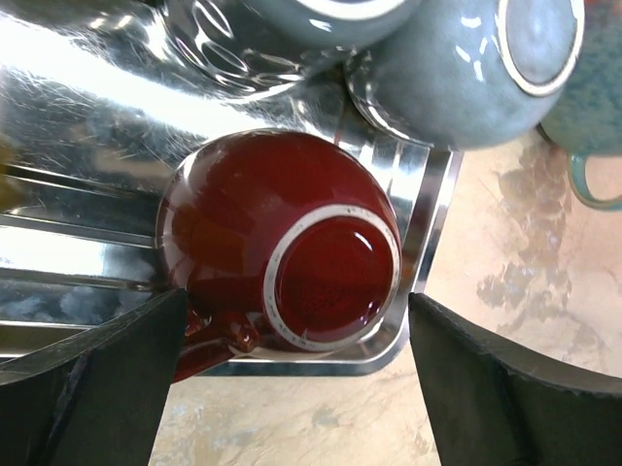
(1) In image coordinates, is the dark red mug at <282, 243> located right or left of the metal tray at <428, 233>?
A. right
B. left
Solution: B
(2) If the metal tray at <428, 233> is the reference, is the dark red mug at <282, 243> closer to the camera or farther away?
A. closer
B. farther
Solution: A
